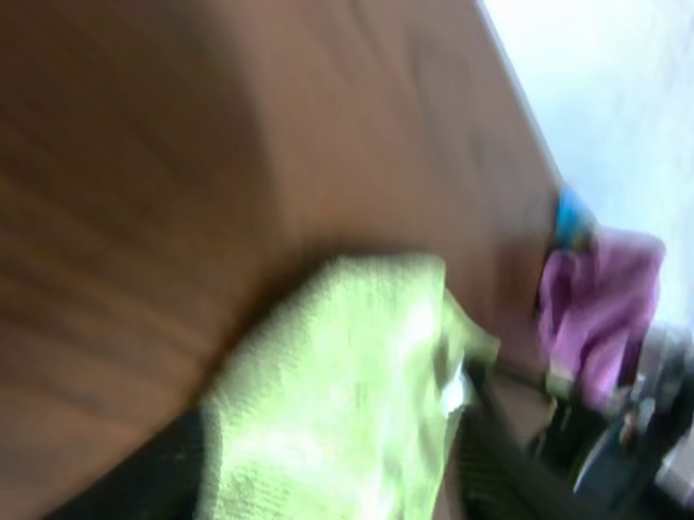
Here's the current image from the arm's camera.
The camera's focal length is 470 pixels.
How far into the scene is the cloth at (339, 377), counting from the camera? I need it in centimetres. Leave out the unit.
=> 21.5
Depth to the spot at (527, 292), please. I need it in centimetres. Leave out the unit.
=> 47.6
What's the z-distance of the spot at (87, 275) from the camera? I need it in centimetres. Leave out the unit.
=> 13.2
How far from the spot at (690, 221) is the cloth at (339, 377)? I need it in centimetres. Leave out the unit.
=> 64.6
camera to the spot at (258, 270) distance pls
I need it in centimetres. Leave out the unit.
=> 18.5
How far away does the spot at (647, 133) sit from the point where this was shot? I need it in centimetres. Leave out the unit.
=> 50.7
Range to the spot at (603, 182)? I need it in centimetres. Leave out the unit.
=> 60.0
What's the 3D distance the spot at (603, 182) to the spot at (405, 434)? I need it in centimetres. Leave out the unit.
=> 48.1
